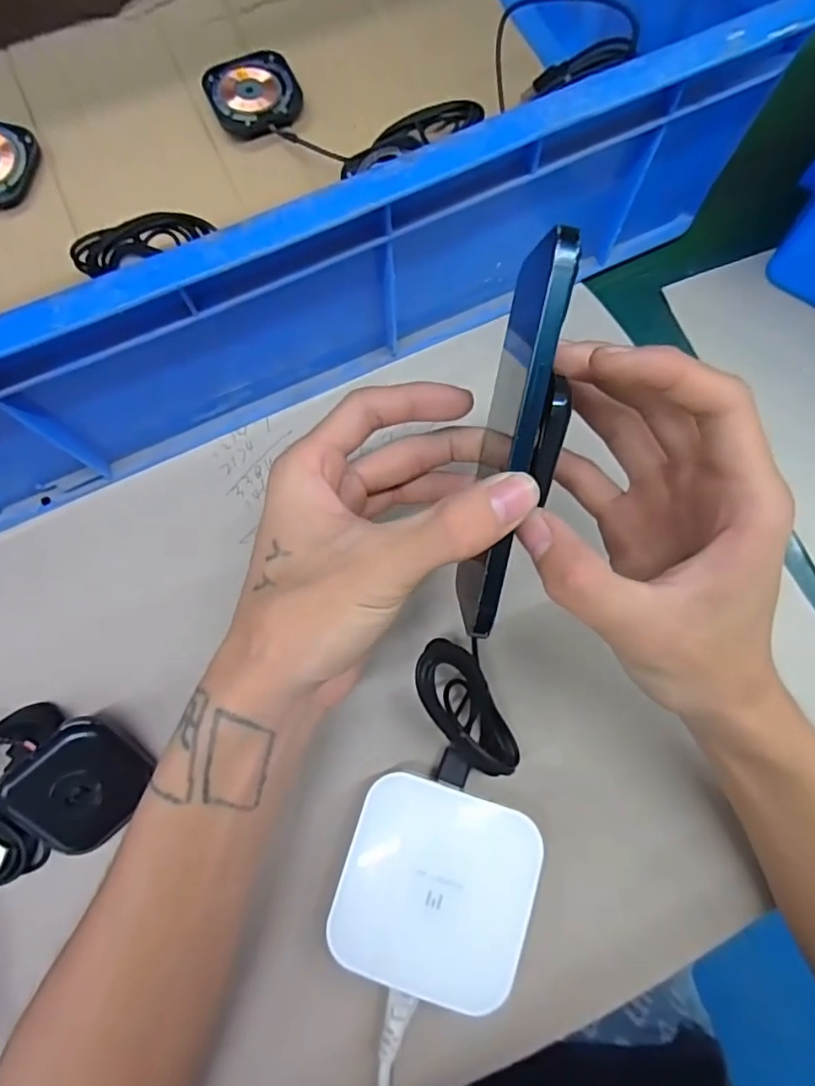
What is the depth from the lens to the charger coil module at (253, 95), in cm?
39.5
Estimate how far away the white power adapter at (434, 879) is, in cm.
28.3
